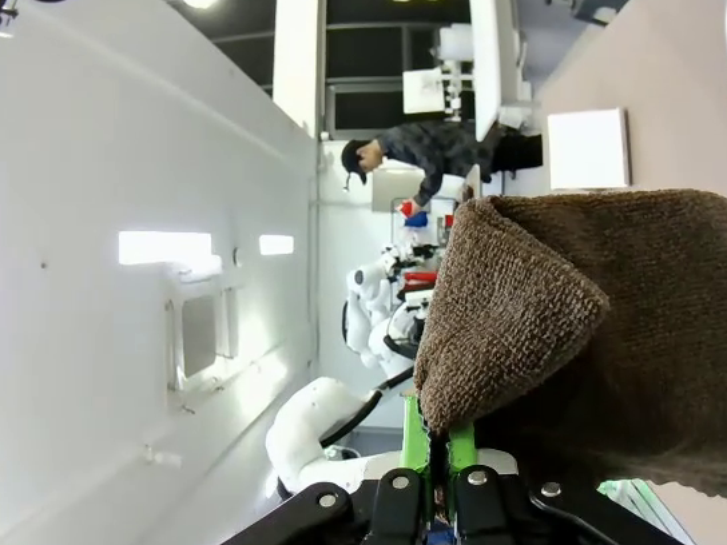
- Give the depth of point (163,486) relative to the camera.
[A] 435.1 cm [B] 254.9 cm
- B
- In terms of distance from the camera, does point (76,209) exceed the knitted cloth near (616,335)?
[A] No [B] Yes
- B
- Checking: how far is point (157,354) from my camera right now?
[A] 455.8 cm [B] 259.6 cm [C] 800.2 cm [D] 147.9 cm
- B
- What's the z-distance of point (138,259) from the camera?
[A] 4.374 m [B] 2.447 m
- B
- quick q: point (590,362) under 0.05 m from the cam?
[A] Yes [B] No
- B
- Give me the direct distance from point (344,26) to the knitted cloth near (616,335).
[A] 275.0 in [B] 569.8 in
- A
